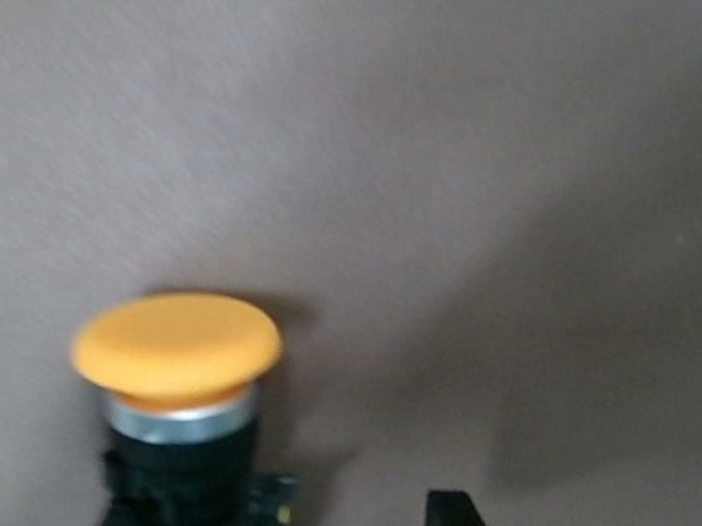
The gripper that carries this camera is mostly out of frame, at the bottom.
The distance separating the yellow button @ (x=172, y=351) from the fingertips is 0.037m.
